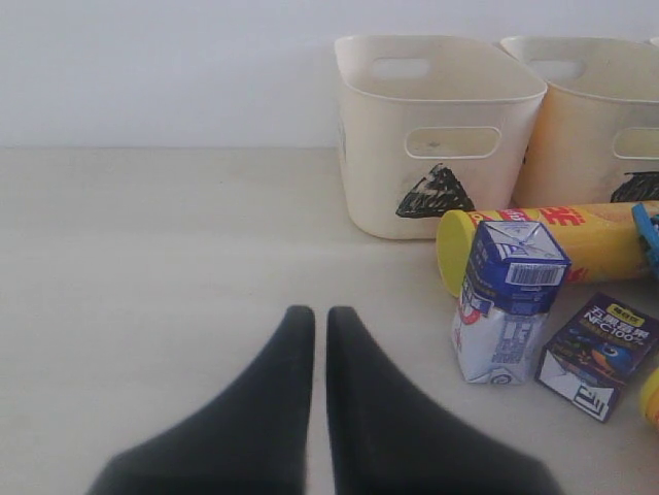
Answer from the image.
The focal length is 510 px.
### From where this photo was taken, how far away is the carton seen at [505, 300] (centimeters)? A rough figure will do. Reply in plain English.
It's 31 centimetres away.

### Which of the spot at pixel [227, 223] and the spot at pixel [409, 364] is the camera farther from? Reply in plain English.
The spot at pixel [227, 223], by depth.

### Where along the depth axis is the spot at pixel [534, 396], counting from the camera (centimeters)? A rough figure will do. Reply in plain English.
About 35 centimetres from the camera.

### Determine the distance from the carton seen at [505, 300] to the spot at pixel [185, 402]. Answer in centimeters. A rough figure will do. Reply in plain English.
Just about 22 centimetres.

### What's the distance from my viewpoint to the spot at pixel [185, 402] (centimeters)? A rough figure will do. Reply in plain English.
The depth is 34 centimetres.

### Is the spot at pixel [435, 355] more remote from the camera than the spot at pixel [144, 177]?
No.

